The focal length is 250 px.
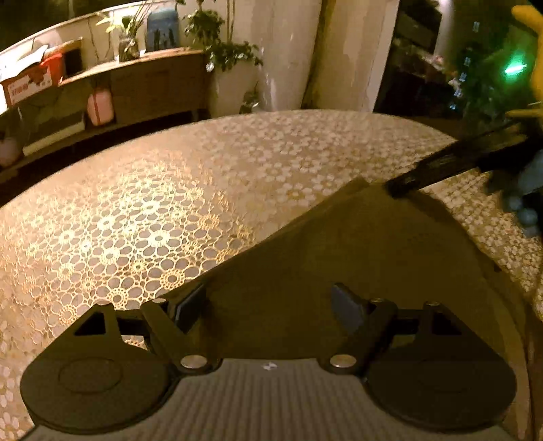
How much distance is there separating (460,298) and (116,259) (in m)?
0.300

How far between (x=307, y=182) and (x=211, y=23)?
4.563 ft

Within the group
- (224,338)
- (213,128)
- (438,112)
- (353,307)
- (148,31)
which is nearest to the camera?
(353,307)

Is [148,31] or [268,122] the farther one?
[148,31]

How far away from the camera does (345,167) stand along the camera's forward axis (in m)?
0.332

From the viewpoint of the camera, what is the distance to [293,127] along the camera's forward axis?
414 millimetres

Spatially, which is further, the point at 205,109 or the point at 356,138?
the point at 205,109

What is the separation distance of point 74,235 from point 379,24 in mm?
1594

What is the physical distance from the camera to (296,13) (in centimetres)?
107.9

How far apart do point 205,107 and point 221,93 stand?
0.128 metres

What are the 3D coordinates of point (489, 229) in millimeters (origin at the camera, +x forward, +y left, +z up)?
(277, -330, -4)

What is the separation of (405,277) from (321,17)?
1725mm

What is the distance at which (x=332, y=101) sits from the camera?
5.024 ft

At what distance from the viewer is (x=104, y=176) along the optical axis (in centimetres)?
27.6

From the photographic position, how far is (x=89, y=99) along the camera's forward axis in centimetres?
92.1

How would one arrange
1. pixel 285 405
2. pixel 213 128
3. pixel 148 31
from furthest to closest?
1. pixel 148 31
2. pixel 213 128
3. pixel 285 405

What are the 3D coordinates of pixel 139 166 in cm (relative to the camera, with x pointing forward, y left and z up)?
(29.6, 16.9, 7.8)

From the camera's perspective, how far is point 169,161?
30.7 cm

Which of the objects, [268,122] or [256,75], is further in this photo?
[256,75]

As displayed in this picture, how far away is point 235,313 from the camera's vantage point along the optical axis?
0.500 ft

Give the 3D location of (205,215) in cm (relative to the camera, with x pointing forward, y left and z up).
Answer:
(24.2, 6.2, 1.1)

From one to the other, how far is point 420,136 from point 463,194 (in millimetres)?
222

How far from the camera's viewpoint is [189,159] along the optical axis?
0.311m
